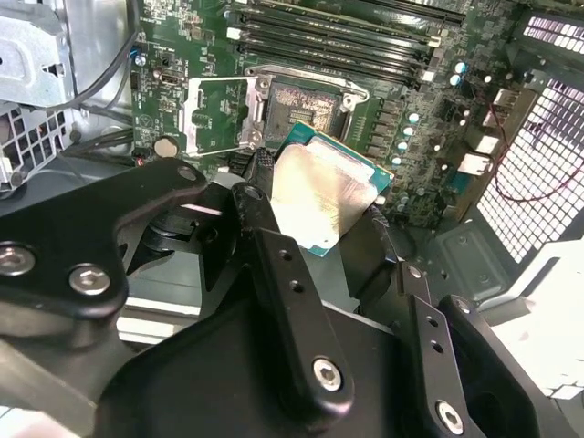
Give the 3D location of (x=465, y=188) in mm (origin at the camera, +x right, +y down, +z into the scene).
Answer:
(162, -27, 332)

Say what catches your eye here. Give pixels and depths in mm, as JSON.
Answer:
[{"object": "cpu cover", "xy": [218, 114], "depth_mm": 310}]

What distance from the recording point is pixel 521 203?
0.26 meters

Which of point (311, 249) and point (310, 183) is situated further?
point (311, 249)

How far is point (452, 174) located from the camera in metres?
0.34

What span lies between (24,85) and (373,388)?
25.6 centimetres

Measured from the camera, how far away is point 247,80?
0.950 ft

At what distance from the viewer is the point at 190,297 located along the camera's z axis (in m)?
0.24

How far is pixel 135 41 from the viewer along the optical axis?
27.6cm

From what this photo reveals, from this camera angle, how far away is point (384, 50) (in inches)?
10.83

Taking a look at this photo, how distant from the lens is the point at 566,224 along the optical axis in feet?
0.72

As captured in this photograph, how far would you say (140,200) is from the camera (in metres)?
0.08

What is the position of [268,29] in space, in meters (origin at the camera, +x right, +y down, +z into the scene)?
(-0.016, -0.140, 0.268)

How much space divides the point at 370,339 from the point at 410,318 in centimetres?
1.3

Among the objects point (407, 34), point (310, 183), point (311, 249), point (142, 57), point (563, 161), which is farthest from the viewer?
point (142, 57)

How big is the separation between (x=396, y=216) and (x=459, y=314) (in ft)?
0.89

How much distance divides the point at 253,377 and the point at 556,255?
0.756ft

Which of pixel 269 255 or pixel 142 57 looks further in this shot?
pixel 142 57
